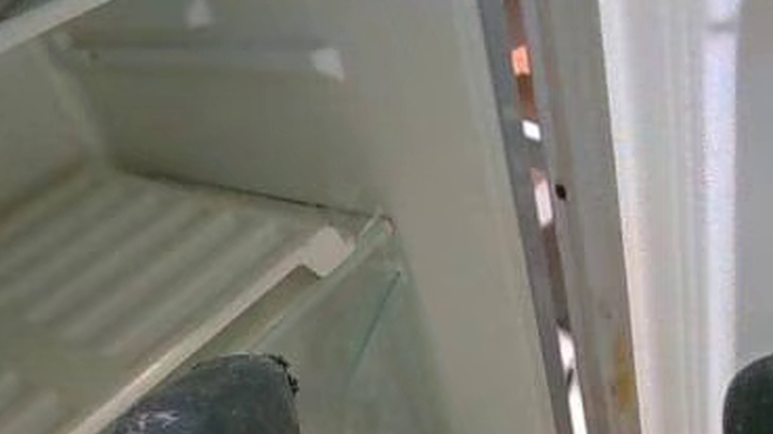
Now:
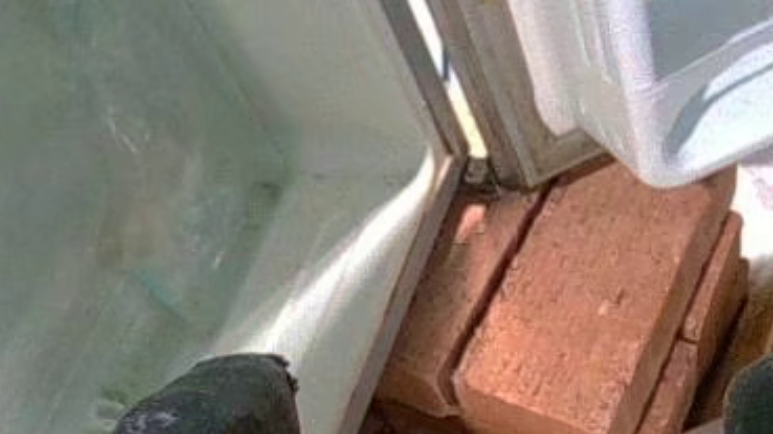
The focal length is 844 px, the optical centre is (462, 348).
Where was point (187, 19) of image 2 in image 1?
[410, 364]
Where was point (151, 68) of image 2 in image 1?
[378, 391]
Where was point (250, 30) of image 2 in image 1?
[451, 381]
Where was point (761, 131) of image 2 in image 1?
out of view
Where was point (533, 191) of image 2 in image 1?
out of view
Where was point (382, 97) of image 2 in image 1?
out of view
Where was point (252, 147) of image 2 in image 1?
out of view
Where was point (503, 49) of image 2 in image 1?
out of view
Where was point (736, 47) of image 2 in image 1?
out of view
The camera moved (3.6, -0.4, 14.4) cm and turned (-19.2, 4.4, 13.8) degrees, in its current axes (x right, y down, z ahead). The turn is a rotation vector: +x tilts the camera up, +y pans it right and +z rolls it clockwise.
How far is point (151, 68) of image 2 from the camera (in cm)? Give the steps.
Match in image 1: (378, 391)
Lens distortion: small
With the camera's turn undone = (378, 391) rotated by (19.2, -4.4, -13.8) degrees = (286, 132)
Shift in x = 286 - 151 = 135 px
Pixels from centre = 286 - 462 = -176 px
Depth = (focal length × move right - pixels from centre × move ahead) / shift = (844 × 3.6 - (-176) × 14.4) / 135 = (3038.4 - (-2534.4)) / 135 = 5572.8 / 135 = 41.3 cm
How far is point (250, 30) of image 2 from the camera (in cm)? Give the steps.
Match in image 1: (451, 381)
Lens distortion: small
With the camera's turn undone = (451, 381) rotated by (19.2, -4.4, -13.8) degrees = (357, 103)
Shift in x = 357 - 250 = 107 px
Pixels from centre = 357 - 462 = -105 px
Depth = (focal length × move right - pixels from centre × move ahead) / shift = (844 × 3.6 - (-105) × 14.4) / 107 = (3038.4 - (-1512)) / 107 = 4550.4 / 107 = 42.5 cm
